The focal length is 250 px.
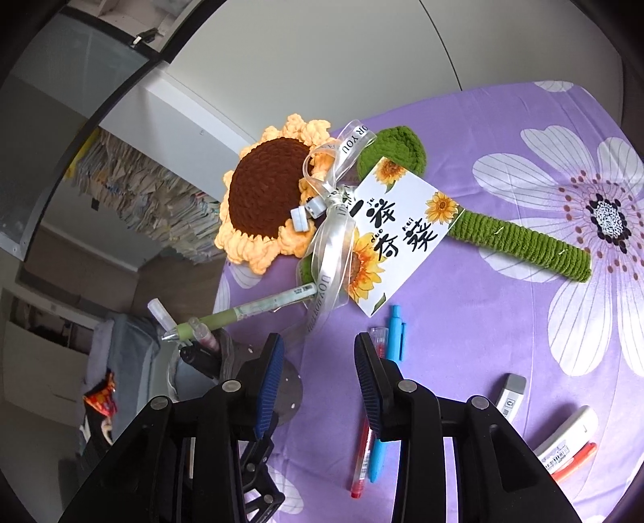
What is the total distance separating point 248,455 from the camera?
0.141 metres

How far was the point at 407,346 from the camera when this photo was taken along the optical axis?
0.174 meters

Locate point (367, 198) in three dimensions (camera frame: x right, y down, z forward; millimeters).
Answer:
(41, -65, 201)

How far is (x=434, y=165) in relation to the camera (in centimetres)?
21.0

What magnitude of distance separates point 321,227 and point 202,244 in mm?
1333

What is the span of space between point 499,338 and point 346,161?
0.651 ft

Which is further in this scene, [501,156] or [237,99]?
[237,99]

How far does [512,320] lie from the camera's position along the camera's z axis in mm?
132

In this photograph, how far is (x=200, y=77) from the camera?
383mm

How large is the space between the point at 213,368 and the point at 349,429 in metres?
0.117

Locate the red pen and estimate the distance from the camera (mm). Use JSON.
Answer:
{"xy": [362, 459], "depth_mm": 149}

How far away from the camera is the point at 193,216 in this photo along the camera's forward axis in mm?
1048

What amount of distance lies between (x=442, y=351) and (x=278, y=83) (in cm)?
57.0

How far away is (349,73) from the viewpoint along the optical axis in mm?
382

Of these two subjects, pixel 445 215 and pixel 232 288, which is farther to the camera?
pixel 232 288

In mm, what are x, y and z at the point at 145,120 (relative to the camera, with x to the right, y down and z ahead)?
(-440, -391, 419)

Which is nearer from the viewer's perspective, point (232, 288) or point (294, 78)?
point (232, 288)

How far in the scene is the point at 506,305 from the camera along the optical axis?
0.138 metres
